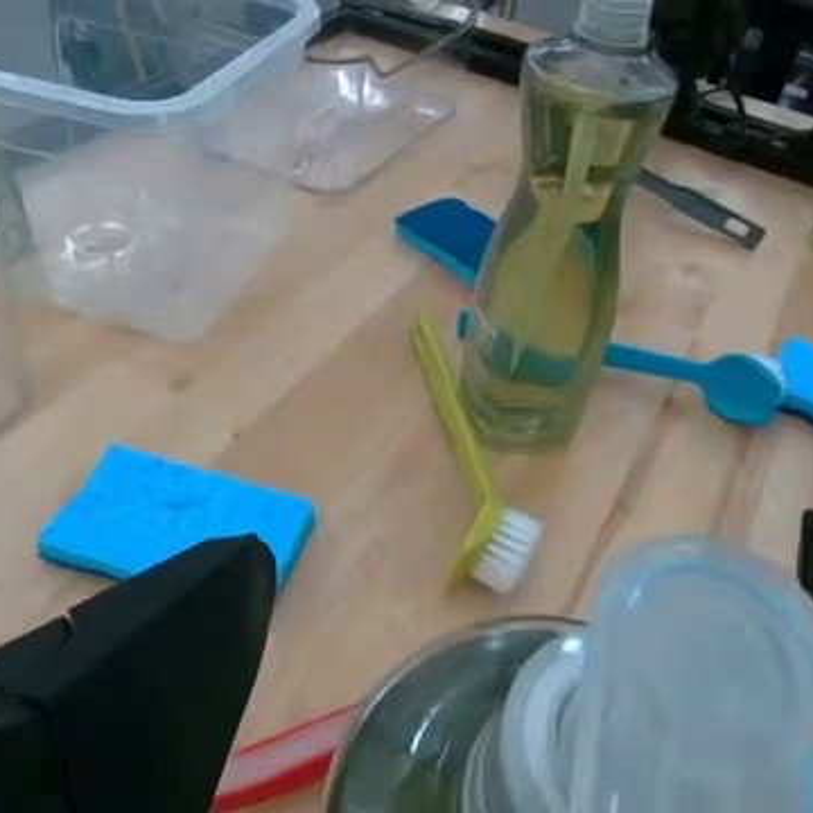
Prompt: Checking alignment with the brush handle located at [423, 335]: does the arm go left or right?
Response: left

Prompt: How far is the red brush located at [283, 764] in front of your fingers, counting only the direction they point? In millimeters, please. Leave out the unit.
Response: 100

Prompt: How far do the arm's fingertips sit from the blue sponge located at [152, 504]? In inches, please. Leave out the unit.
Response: 10.6

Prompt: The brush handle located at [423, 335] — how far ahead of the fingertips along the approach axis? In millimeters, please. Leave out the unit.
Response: 339

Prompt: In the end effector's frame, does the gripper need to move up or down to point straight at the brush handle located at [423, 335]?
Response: down

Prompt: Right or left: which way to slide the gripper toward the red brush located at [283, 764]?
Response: left

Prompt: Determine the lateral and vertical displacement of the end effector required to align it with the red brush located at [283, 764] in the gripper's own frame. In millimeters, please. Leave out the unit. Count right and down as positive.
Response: -73, 147

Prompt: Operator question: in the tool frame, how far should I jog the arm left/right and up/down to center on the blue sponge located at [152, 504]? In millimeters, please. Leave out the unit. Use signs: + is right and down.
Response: -151, 96

